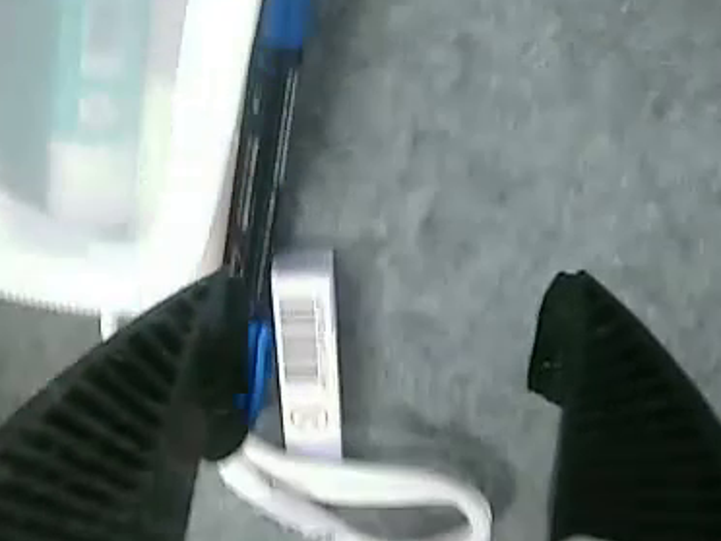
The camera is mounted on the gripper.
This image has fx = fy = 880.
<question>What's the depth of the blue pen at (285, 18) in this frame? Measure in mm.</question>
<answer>about 194 mm</answer>
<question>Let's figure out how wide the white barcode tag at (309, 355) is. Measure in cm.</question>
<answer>about 1.6 cm</answer>
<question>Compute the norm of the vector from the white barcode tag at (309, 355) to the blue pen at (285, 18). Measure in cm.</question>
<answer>about 8.7 cm</answer>
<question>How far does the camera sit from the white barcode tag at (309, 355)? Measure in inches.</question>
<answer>about 8.9 in</answer>
